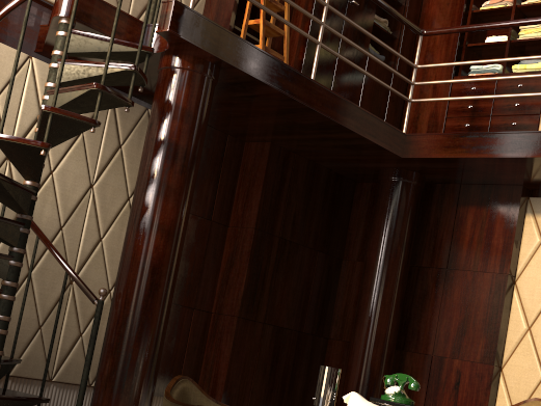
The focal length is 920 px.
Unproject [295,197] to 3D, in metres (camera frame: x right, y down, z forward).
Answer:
(0.17, -0.04, 6.55)

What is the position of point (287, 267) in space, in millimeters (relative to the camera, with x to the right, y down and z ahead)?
(116, 457, 6510)

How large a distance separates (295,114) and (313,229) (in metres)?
1.38

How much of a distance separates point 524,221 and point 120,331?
303 centimetres

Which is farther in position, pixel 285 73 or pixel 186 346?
pixel 186 346

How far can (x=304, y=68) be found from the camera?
628 cm

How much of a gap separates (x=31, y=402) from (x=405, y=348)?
2.88m

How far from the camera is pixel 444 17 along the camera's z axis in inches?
282

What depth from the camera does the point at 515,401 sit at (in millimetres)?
5985

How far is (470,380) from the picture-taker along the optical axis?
612 centimetres

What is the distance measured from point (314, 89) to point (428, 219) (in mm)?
1711

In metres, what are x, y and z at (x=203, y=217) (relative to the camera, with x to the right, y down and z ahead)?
(-0.46, 0.10, 6.20)

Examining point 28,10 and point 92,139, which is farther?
point 92,139

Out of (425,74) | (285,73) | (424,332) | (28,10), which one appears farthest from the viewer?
(425,74)

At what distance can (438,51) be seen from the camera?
7.12 metres

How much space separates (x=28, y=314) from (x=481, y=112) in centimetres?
355

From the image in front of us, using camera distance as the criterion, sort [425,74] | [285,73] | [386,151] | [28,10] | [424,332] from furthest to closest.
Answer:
[425,74], [424,332], [386,151], [285,73], [28,10]

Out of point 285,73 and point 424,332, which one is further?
point 424,332

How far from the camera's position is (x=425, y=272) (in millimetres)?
6543

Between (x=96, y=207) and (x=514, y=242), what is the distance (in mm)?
2765

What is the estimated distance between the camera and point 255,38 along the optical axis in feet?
20.4

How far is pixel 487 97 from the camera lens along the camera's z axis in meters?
5.88

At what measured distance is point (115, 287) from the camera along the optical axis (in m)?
4.69
